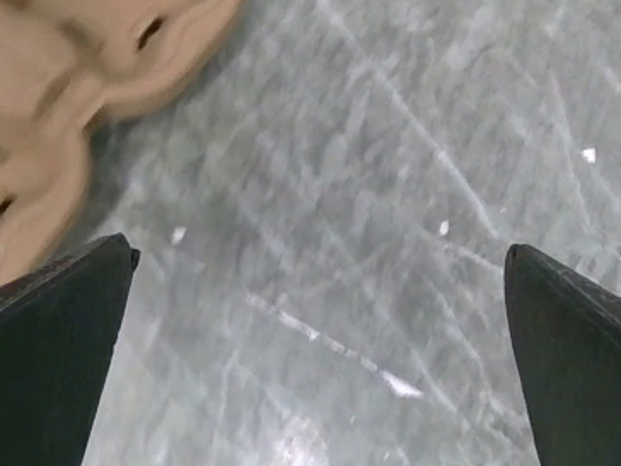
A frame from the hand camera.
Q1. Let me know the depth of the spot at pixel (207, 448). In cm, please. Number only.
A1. 33.4

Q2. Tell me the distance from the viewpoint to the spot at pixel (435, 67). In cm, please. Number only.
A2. 37.6

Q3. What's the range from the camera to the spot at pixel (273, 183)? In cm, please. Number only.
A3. 35.1

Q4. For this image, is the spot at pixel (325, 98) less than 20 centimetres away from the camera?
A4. No.

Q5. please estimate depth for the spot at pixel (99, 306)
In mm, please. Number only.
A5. 138

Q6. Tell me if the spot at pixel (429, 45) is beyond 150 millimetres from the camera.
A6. Yes.

